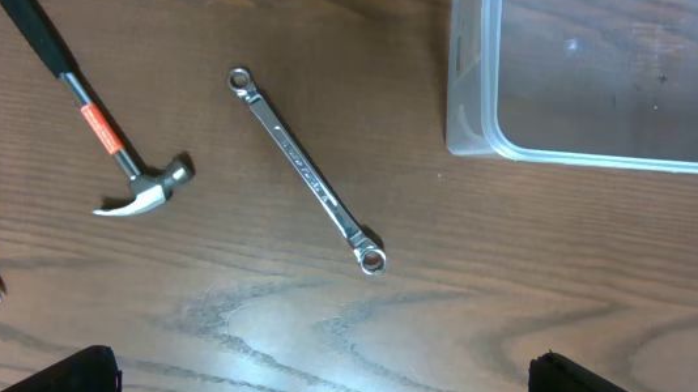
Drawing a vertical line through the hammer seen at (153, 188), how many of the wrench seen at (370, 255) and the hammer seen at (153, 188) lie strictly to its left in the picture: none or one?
None
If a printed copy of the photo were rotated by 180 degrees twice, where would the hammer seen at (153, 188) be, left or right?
Left
